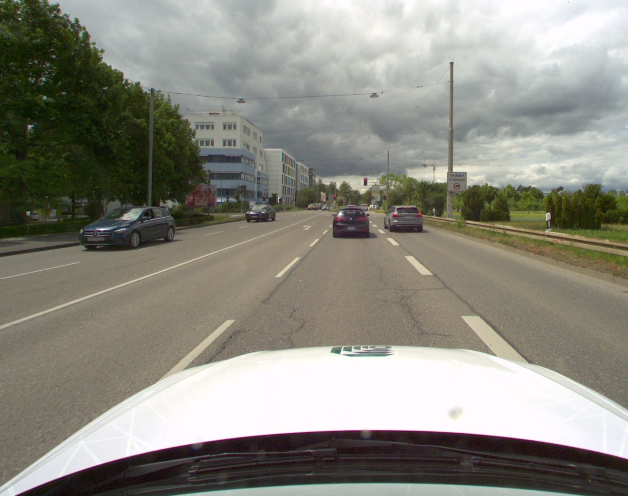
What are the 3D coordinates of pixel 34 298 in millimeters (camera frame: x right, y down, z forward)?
(-4725, 801, 7130)

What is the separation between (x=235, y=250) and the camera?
13.4m

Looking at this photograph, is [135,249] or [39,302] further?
[135,249]

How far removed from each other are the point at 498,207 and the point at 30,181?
49132 millimetres

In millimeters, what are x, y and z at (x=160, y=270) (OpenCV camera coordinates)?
(-3622, 487, 9589)

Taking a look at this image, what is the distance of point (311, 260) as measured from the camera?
10.6 meters

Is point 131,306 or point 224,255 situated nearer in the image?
point 131,306

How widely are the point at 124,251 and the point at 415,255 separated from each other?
1017cm

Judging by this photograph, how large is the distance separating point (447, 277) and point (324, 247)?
6.46 metres

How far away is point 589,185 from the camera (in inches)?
1842

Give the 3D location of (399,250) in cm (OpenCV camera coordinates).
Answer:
(288, 8, 1218)

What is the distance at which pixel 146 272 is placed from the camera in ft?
30.3

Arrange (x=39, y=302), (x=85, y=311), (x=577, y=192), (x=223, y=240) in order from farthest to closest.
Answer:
(x=577, y=192), (x=223, y=240), (x=39, y=302), (x=85, y=311)

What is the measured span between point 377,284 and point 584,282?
12.9 ft

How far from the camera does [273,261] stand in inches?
411

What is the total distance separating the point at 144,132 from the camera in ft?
91.8

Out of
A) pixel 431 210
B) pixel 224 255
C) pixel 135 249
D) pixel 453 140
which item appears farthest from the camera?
pixel 431 210

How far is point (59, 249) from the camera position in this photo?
15185 mm

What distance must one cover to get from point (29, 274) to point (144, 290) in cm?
442

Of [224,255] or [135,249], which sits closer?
[224,255]

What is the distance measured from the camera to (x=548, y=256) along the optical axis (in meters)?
8.97

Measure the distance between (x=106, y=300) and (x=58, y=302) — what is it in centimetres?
80

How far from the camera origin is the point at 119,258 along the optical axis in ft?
39.8
